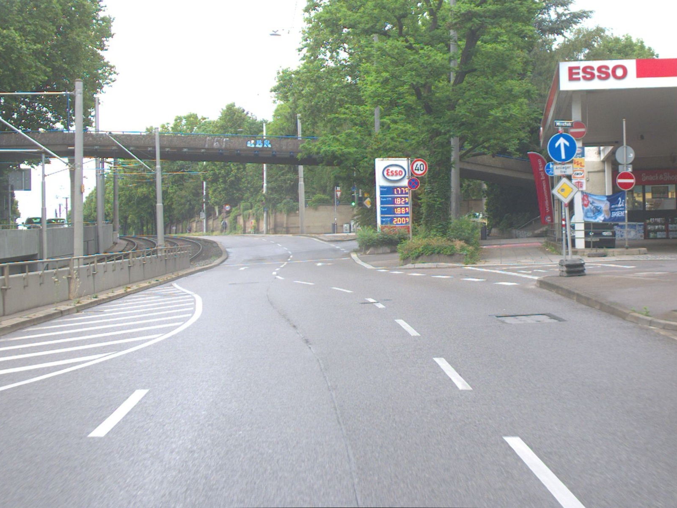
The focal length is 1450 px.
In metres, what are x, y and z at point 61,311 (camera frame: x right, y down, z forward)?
(-4.84, 1.00, 25.39)

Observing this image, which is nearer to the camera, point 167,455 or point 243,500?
point 243,500

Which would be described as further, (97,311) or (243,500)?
(97,311)

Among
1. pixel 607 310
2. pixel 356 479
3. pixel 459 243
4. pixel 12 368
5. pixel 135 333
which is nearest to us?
pixel 356 479

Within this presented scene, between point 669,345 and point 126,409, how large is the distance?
7782mm

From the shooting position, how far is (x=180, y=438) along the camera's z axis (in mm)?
10526

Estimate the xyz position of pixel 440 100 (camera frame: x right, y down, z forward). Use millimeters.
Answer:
(3392, -5086, 48202)

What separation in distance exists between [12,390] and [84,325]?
9331 millimetres

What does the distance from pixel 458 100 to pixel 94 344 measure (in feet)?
105

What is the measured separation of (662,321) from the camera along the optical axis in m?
19.3

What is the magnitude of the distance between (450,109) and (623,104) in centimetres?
896

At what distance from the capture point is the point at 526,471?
9206 mm

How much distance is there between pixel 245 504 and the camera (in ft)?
26.5

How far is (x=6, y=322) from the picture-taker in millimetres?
20925

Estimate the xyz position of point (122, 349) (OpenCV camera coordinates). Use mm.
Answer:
(-2732, 1192, 18313)

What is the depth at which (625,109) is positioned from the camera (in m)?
56.1

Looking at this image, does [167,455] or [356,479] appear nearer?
[356,479]

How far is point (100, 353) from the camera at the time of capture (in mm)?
17456

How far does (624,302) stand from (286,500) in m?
14.6

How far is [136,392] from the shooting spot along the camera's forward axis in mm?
13354

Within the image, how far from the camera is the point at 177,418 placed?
1159cm

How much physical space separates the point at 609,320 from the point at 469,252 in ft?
81.3

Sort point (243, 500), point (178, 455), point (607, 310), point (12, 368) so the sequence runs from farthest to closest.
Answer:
point (607, 310)
point (12, 368)
point (178, 455)
point (243, 500)
